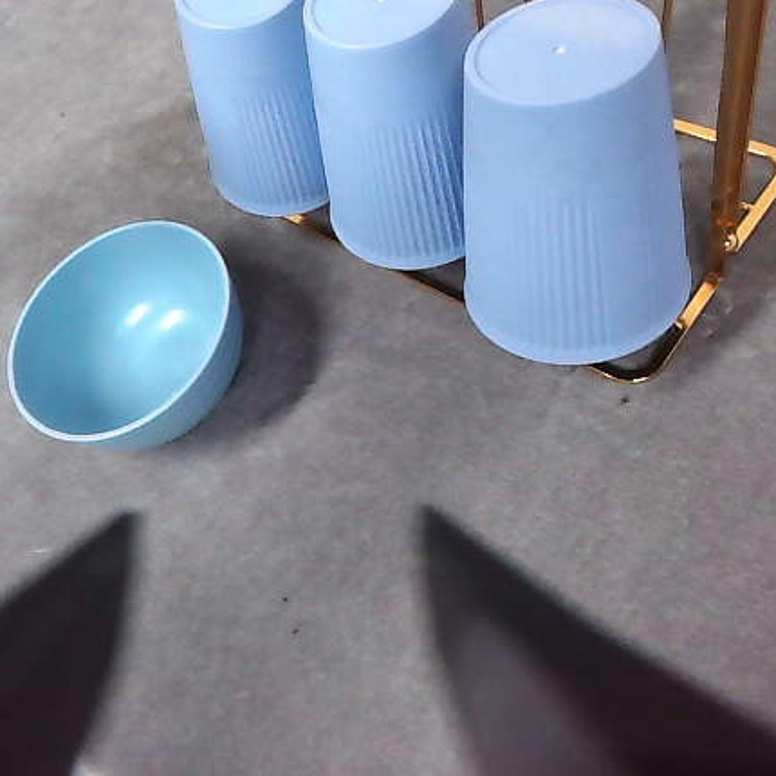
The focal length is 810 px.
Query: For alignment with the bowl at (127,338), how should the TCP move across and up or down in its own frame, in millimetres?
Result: Left: 78 mm / down: 85 mm
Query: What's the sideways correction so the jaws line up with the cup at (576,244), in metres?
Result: Right: 0.10 m
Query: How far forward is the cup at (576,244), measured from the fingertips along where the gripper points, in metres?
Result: 0.15 m
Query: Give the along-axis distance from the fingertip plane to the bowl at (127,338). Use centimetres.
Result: 30 cm
